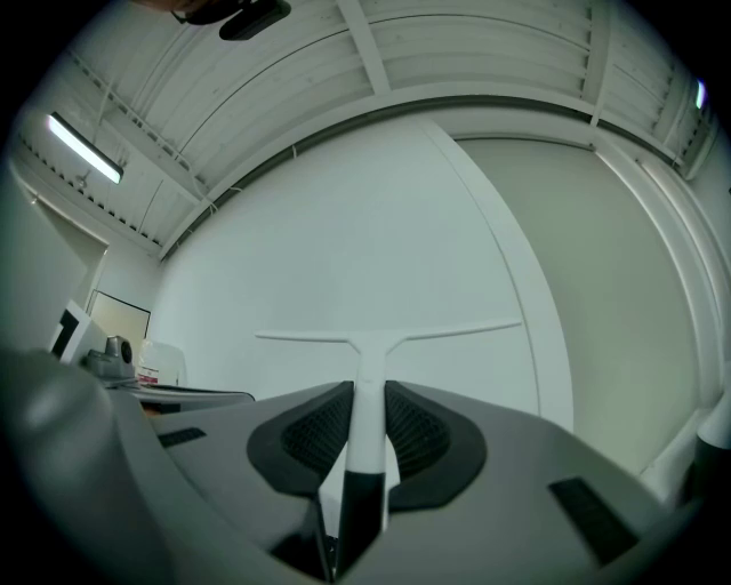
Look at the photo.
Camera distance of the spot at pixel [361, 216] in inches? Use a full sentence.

Measured from the camera, the spot at pixel [361, 216] is 21.6 inches away.

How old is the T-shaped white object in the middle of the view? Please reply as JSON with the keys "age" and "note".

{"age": null, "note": "The photo can't show how old the T-shaped white object is."}

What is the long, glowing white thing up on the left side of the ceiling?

It is a long, tube-style ceiling light.

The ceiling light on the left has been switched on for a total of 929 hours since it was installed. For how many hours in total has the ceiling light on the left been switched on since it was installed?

It has been switched on for a total of 929 hours.

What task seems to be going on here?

No clear task can be made out, as the camera is just facing a blank wall and the ceiling.

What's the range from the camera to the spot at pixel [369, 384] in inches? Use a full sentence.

The spot at pixel [369, 384] sits 4.0 inches from the camera.

